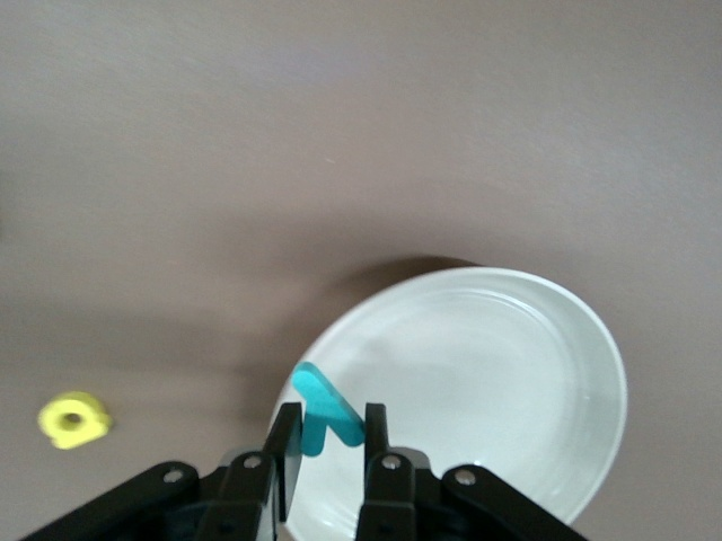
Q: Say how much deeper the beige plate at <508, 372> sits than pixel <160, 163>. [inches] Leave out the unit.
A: 2.2
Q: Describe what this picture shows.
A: A black two-fingered gripper has a turquoise piece between its fingers above a white plate, with a small yellow object with a hole in it off to the left on a plain greyish surface.
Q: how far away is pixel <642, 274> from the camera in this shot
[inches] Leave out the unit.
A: 9.9
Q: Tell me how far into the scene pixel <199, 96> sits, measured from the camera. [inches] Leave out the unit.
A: 7.4
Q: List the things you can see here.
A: Black gripper, turquoise piece, white plate, yellow object with a hole, plain surface
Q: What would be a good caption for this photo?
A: A black gripper holds a small turquoise piece over a white plate.
